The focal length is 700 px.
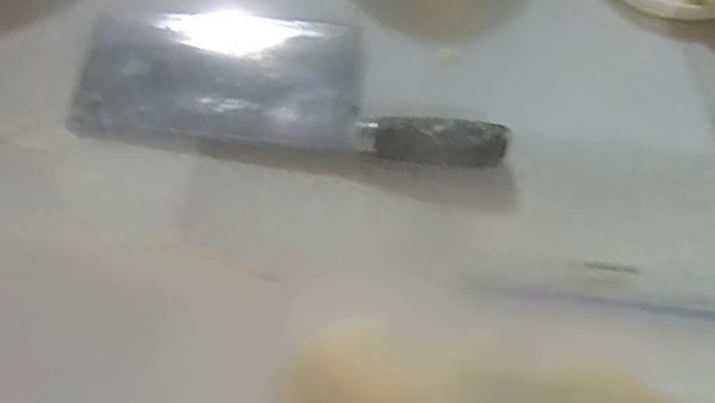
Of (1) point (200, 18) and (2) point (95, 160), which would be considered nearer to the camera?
(2) point (95, 160)

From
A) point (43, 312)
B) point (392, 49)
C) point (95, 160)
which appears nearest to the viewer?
point (43, 312)

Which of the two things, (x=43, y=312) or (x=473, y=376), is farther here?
(x=43, y=312)

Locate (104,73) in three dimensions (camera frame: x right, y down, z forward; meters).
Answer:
(-0.183, -0.092, 0.508)

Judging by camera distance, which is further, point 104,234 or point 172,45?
point 172,45

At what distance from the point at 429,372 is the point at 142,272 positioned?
0.203 meters

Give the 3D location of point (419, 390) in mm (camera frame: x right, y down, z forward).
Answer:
(32, 98, 363)

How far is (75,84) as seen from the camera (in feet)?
1.682

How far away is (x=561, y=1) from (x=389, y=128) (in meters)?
0.191

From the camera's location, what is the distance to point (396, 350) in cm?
37.2

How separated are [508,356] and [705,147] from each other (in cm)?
25.9

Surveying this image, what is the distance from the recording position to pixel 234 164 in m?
0.495

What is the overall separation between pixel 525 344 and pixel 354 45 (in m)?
0.267

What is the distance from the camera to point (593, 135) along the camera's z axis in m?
0.526

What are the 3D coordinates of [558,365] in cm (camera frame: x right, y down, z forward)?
(10.5, 8.7, 36.9)

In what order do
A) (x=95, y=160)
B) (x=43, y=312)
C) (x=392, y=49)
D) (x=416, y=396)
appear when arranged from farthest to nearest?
1. (x=392, y=49)
2. (x=95, y=160)
3. (x=43, y=312)
4. (x=416, y=396)

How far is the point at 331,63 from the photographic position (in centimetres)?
52.6

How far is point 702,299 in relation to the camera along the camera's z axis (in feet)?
1.048

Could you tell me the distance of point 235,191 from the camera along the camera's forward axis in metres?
0.485

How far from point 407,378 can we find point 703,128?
31.4cm

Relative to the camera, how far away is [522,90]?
1.761 feet

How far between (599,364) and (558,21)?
29.2 centimetres

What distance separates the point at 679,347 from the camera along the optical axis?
1.244ft
